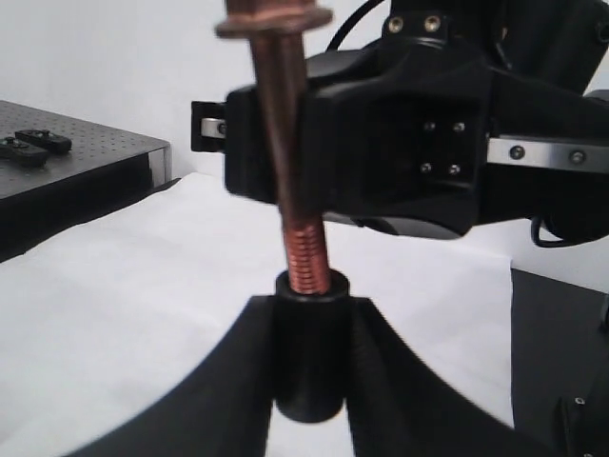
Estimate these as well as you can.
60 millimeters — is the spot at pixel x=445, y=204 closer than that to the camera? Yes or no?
No.
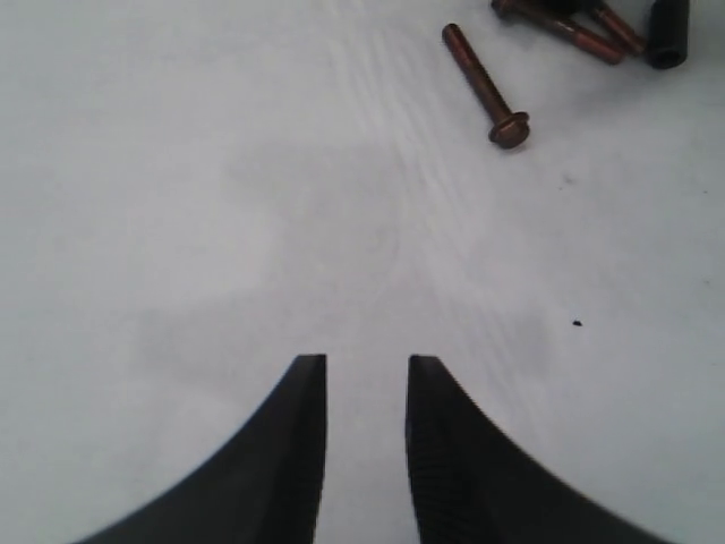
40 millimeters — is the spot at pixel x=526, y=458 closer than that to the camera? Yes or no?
No.
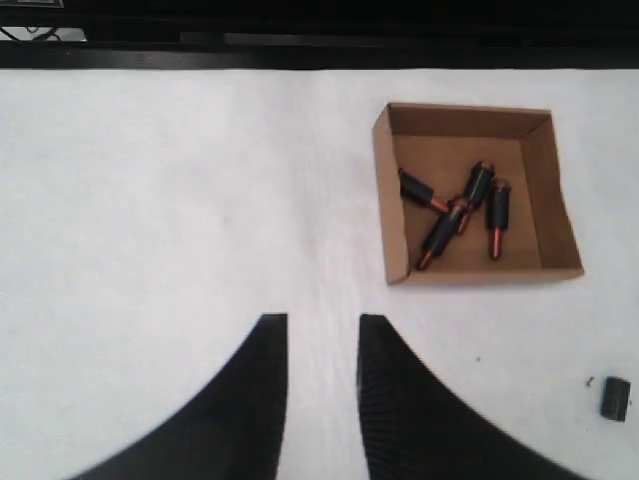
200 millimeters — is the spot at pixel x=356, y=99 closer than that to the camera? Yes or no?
No.
